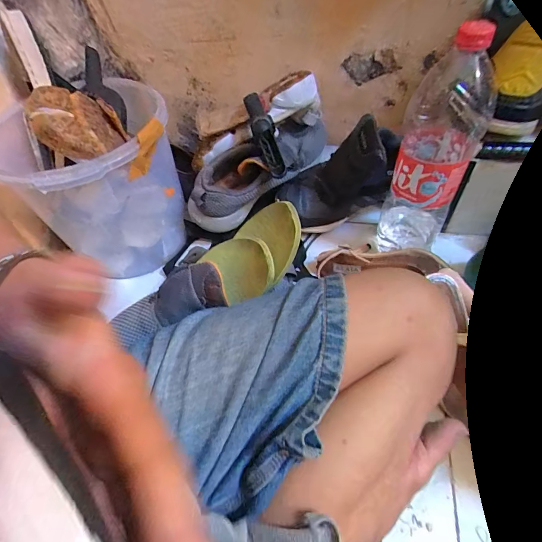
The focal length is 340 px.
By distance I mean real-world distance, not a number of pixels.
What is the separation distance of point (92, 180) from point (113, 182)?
0.92 inches

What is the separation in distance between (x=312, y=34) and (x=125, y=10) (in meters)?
0.309

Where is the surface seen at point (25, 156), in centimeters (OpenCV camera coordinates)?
(-35.7, -16.6, 49.3)

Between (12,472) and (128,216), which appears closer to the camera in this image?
(12,472)

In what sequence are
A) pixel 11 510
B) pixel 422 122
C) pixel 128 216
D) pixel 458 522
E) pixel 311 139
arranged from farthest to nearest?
pixel 311 139
pixel 128 216
pixel 422 122
pixel 458 522
pixel 11 510

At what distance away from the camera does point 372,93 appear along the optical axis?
1.903ft

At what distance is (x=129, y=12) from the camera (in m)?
0.557

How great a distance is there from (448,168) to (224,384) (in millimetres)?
345

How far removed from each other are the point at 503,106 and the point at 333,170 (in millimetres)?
216

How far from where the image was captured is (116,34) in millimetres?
585

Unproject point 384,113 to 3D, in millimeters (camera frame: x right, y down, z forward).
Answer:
(208, -289, 622)

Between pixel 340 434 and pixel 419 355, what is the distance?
95 millimetres

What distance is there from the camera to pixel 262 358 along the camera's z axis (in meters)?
0.292

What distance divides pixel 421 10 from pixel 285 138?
0.846ft

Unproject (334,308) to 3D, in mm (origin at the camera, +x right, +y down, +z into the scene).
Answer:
(56, 33, 298)

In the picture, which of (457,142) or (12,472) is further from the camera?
(457,142)

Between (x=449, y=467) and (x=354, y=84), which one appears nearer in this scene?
(x=449, y=467)

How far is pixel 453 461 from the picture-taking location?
37.9cm

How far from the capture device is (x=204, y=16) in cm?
54.0

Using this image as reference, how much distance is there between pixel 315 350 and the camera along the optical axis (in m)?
0.288

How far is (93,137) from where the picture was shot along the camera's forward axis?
0.407 metres

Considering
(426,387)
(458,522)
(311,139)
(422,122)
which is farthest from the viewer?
(311,139)

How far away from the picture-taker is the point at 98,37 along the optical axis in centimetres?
59.1
